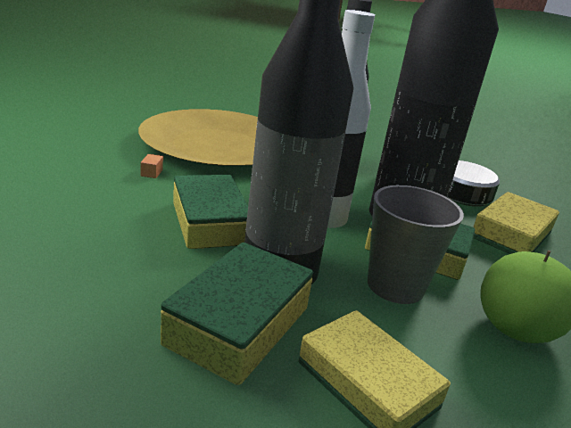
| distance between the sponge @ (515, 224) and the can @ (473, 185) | 0.10 m |
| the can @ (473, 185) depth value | 0.68 m |
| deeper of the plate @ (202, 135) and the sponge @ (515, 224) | the plate |
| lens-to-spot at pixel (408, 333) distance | 0.45 m |
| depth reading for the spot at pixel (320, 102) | 0.40 m |
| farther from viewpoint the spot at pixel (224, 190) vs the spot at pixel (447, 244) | the spot at pixel (224, 190) |
